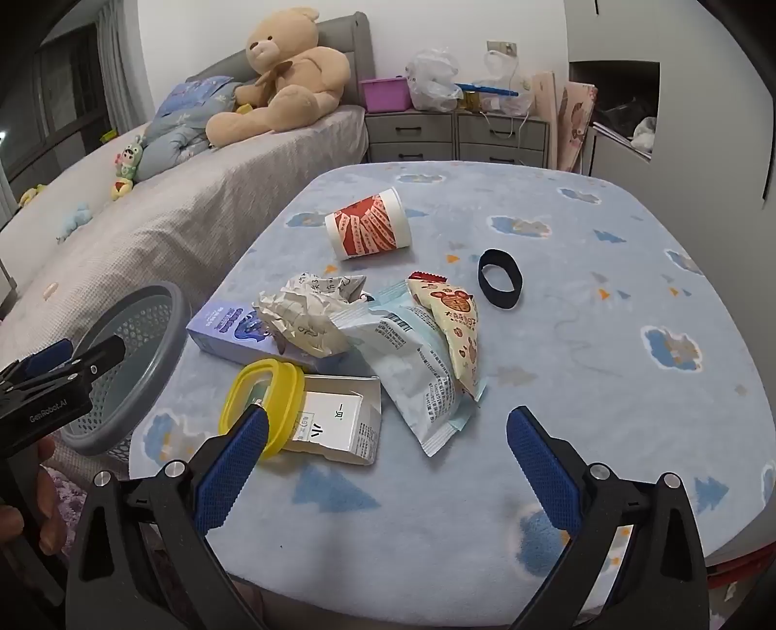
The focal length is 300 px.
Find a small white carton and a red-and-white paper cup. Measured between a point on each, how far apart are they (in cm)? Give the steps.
Small white carton: at (335, 427), depth ≈ 16.6 cm
Red-and-white paper cup: at (369, 230), depth ≈ 28.9 cm
Difference in the image plane ≈ 15.5 cm
Depth difference = 28.9 - 16.6 = 12.3 cm
Total distance = √(difference in the image plane² + depth difference²) = √(15.5² + 12.3²) = 19.8 cm
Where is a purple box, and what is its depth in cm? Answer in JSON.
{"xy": [228, 332], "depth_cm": 22.3}
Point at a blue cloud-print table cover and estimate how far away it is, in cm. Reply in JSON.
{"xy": [582, 388], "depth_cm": 18.8}
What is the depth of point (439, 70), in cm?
97.8
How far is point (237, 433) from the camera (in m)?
0.08
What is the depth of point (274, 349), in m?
0.20
